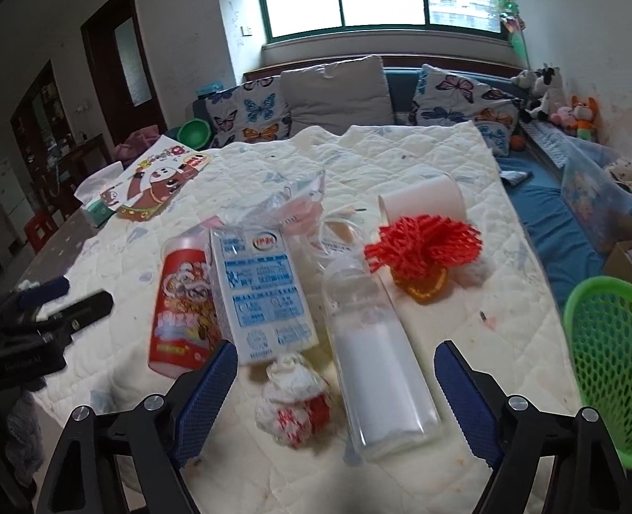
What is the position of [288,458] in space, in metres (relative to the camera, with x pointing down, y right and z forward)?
(0.144, -0.022, 0.168)

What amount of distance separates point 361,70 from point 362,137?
1.088 meters

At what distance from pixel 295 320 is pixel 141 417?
151 millimetres

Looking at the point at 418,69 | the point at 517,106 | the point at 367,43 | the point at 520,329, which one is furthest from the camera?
the point at 367,43

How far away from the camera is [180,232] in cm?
42.6

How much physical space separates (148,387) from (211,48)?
215.5 cm

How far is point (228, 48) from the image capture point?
152.9 centimetres

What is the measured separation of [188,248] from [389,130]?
48.5 cm

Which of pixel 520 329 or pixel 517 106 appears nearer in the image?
pixel 520 329

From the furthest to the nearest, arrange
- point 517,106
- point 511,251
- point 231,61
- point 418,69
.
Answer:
point 231,61, point 418,69, point 517,106, point 511,251

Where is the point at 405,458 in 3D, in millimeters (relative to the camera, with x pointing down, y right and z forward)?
(139, 59, 155)

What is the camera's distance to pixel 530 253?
0.266 m

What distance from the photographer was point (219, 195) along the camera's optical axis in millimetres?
485

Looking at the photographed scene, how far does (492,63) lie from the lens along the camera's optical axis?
1.351 m

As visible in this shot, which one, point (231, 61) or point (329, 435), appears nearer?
point (329, 435)

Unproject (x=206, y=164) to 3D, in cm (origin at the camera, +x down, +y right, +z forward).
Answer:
(-22.0, -26.0, 62.0)

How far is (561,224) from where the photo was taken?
0.701 meters

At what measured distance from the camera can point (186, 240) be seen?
245 mm

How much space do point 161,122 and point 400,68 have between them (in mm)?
1926

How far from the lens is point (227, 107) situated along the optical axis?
5.206 feet

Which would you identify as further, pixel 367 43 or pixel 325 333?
pixel 367 43

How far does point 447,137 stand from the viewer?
0.510m

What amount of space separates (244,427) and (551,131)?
1.560 metres
